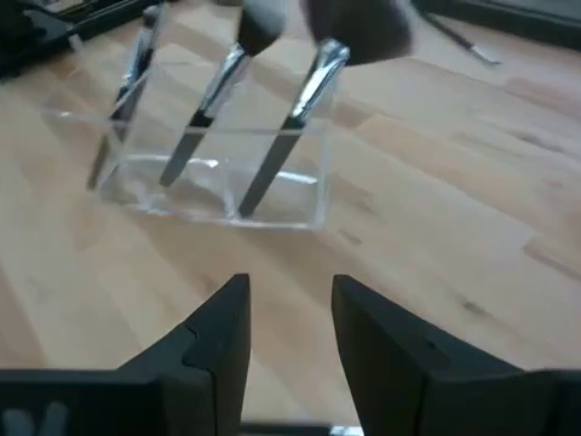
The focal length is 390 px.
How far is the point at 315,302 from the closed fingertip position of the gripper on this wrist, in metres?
0.117

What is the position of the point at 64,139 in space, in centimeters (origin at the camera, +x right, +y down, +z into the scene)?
(-20.4, -7.1, 33.7)

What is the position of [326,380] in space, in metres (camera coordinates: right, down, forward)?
(0.017, 0.080, 0.194)

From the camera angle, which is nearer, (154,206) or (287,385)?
(287,385)

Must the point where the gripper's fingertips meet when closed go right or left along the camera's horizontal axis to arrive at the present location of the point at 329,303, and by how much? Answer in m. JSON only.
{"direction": "right", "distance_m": 0.021}

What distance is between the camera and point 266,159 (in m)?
0.241

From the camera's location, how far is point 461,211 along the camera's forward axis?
26.1 centimetres

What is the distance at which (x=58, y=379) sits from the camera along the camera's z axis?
1.33 inches

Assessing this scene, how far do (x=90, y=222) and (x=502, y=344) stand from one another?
264mm

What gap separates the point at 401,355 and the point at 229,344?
2.9 centimetres

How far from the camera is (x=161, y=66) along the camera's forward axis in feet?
1.362

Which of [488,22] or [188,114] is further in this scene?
[488,22]

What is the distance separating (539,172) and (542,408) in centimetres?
28.4

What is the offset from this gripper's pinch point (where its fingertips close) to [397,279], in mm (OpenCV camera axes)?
(60, 16, 121)

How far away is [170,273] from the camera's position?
0.783 feet

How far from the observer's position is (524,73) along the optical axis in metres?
0.359

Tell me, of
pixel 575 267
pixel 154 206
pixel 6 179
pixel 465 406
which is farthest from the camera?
pixel 6 179

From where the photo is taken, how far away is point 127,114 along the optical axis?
0.268 meters

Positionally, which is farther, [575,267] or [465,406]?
[575,267]

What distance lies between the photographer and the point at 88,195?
28.8cm

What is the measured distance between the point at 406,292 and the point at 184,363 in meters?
0.185

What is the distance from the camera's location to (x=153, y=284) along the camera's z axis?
234mm

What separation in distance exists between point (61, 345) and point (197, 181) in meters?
0.143

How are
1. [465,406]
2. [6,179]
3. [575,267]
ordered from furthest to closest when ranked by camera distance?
[6,179]
[575,267]
[465,406]

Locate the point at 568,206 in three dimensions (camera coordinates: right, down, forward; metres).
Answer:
(0.172, -0.007, 0.260)

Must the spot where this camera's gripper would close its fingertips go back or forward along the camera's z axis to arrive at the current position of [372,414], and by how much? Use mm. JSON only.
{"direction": "back", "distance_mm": 29}

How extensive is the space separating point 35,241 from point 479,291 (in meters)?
0.285
